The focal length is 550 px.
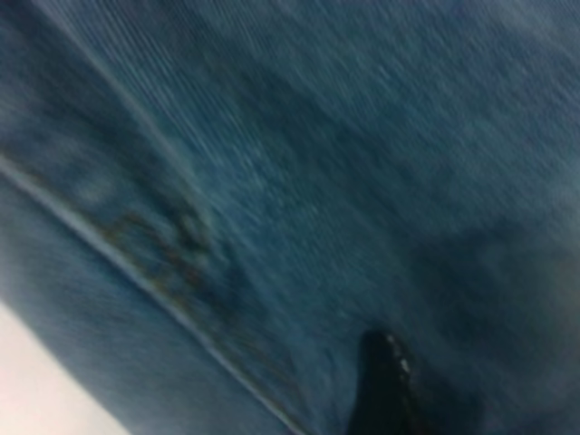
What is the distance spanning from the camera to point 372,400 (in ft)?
0.315

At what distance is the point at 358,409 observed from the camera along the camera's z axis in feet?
0.308
